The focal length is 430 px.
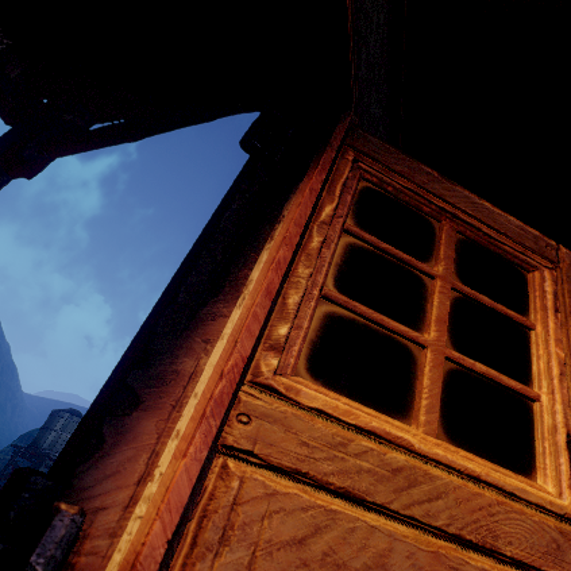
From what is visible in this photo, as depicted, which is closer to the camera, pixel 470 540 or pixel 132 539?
pixel 132 539

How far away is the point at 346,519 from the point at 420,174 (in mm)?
1351

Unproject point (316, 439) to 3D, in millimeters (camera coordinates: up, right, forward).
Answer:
(-383, 82, 1087)

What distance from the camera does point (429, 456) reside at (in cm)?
116

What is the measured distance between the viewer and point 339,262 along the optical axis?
2146mm

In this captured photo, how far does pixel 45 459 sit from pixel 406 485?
33883 millimetres

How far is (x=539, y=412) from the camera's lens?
140 centimetres

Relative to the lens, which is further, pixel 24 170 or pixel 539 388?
pixel 24 170

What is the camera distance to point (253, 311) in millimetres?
1154

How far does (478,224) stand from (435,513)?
1162 mm

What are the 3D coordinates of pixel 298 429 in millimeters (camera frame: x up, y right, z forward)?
(-357, 38, 1085)

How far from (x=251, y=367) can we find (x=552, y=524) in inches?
38.6

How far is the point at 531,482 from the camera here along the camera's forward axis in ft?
4.08

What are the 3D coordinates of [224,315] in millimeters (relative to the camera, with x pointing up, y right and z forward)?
(-78, -154, 1172)

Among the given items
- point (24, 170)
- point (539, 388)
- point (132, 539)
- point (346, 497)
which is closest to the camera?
point (132, 539)

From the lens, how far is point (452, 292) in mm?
1567

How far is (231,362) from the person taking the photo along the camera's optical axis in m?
1.07

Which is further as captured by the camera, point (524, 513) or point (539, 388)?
point (539, 388)

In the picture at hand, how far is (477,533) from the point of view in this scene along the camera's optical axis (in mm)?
1097

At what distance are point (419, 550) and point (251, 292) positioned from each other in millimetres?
765

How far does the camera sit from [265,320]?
1178 millimetres

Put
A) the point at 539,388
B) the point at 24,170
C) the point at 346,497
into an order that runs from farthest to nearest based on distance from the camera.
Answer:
1. the point at 24,170
2. the point at 539,388
3. the point at 346,497

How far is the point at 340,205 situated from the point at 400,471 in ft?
2.93
